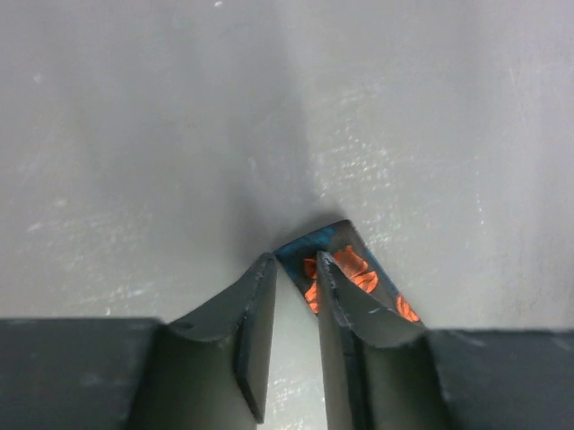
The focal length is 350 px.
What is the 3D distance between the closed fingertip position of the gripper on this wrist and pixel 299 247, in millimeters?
8

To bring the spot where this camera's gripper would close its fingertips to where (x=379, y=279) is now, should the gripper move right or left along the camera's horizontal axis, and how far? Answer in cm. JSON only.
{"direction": "right", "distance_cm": 3.7}

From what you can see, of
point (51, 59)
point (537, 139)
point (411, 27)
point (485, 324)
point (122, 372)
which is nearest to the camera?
point (122, 372)

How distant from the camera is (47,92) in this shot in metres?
0.115

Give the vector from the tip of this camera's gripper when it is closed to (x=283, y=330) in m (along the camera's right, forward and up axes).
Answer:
(-0.005, 0.013, -0.034)

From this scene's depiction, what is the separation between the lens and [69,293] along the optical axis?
13.6cm

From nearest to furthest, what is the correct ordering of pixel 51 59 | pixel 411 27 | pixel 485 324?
pixel 51 59 < pixel 411 27 < pixel 485 324

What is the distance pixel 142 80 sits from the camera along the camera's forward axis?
0.120m

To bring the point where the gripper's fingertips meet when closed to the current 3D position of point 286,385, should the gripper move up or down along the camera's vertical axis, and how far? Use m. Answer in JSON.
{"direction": "down", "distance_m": 0.064}

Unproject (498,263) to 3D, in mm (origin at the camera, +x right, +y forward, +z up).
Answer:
(106, 179, -25)

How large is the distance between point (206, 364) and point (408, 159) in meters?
0.129

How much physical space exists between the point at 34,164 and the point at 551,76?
0.697 ft

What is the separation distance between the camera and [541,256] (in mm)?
184

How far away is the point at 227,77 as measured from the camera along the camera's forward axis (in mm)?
126

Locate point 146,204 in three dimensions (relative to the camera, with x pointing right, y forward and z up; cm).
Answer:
(-5.5, 13.2, 0.4)

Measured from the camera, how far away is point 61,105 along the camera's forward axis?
0.117m

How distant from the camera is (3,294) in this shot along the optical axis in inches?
5.13

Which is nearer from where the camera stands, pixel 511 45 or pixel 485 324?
pixel 511 45

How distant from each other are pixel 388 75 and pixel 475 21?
42 millimetres

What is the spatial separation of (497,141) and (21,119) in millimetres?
189

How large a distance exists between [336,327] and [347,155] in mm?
87

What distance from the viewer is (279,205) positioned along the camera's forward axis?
144mm

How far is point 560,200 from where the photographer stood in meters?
0.176

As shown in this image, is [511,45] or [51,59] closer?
[51,59]

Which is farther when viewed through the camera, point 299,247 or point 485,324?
point 485,324

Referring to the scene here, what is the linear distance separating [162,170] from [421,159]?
4.21 inches

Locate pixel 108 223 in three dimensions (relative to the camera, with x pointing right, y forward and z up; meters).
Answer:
(-0.069, 0.131, -0.003)
